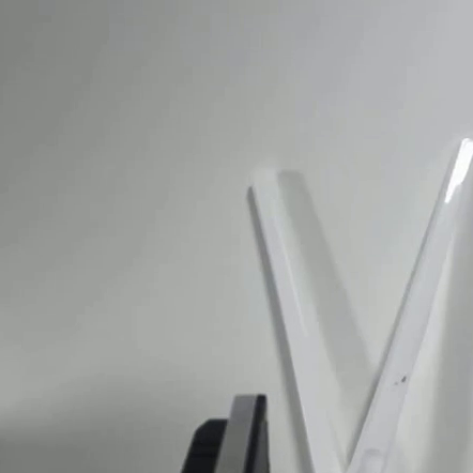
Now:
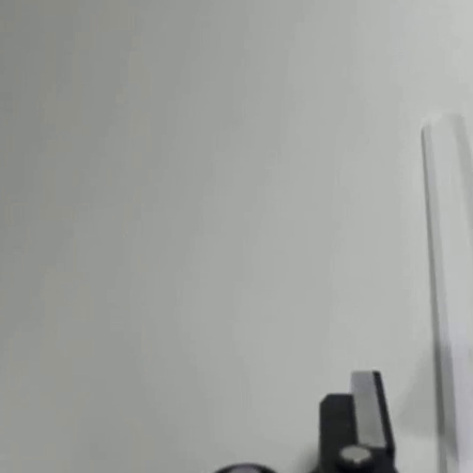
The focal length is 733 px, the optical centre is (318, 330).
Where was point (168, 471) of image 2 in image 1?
[123, 365]
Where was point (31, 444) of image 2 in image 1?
[30, 318]
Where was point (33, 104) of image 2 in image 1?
[101, 61]
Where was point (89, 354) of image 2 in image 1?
[90, 261]
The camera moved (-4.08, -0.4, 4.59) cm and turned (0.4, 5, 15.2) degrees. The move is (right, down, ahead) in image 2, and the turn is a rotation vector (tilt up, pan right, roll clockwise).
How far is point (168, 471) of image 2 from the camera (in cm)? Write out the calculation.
Same point in image 1: (123, 365)
Lens distortion: small
Without the rotation = (123, 365) rotated by (-0.4, -5, -15.2) degrees = (71, 431)
Disparity in x = 71 − 168 = -97 px
Pixels from centre = 71 − 318 = -247 px
Depth = (focal length × move right − pixels from centre × move ahead) ÷ disparity = (733 × (-4.08) − (-247) × 4.59) ÷ (-97) = (-2990.64 − (-1133.73)) ÷ (-97) = -1856.91 ÷ (-97) = 19.1 cm
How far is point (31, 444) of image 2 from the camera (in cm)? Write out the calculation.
Same point in image 1: (30, 318)
Lens distortion: small
Without the rotation = (30, 318) rotated by (-0.4, -5, -15.2) degrees = (-38, 410)
Disparity in x = -38 − 31 = -69 px
Pixels from centre = -38 − 318 = -356 px
Depth = (focal length × move right − pixels from centre × move ahead) ÷ disparity = (733 × (-4.08) − (-356) × 4.59) ÷ (-69) = (-2990.64 − (-1634.04)) ÷ (-69) = -1356.6 ÷ (-69) = 19.7 cm
